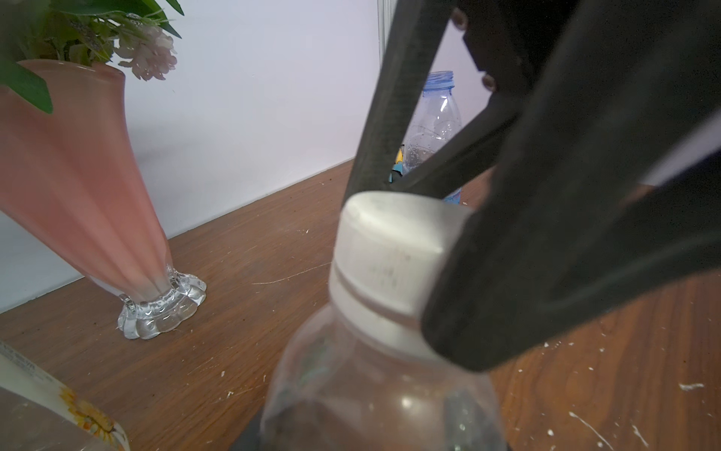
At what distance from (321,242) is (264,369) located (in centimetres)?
19.4

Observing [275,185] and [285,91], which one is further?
[275,185]

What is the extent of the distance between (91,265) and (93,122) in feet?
0.392

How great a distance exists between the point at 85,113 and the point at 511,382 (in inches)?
14.89

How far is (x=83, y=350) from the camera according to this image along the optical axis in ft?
0.902

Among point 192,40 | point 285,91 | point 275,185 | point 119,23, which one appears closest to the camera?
point 119,23

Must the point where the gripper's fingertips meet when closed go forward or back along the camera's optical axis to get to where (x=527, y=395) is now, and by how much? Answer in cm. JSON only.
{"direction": "forward", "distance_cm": 10.2}

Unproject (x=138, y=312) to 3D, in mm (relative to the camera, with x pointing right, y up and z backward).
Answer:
(-245, -68, -278)

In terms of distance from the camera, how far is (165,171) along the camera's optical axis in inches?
17.39

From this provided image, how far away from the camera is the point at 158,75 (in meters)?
0.205

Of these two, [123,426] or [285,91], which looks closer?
[123,426]

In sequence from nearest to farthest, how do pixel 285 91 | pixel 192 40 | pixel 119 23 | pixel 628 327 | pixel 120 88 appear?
1. pixel 119 23
2. pixel 120 88
3. pixel 628 327
4. pixel 192 40
5. pixel 285 91

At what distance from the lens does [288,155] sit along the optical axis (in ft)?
1.938

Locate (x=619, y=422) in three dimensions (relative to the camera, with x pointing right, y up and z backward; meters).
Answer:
(0.184, -0.116, -0.177)

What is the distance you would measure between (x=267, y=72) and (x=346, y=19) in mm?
232

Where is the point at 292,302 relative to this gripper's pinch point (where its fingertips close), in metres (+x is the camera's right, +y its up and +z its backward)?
(-0.081, -0.012, -0.203)

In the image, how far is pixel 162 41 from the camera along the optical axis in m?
0.189

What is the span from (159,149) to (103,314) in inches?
10.13

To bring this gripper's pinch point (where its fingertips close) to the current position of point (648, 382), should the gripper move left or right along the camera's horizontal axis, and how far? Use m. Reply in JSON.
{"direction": "right", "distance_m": 0.225}

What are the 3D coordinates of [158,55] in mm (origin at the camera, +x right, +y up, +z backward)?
(-156, 137, -194)

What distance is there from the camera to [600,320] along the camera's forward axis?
0.793 ft

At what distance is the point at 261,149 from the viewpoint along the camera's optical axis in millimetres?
544

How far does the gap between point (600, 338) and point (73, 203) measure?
0.458 meters

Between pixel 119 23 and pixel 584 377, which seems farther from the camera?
pixel 584 377

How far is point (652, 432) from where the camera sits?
0.560 ft

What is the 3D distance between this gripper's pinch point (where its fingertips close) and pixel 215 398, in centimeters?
19.1

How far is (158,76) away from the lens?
20.5cm
